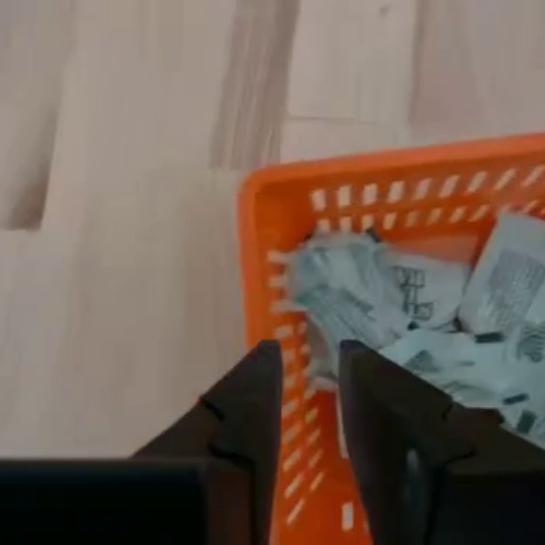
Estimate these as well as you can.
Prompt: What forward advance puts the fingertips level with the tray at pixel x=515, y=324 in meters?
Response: 0.04

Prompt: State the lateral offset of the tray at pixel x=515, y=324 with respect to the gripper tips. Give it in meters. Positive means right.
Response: +0.07

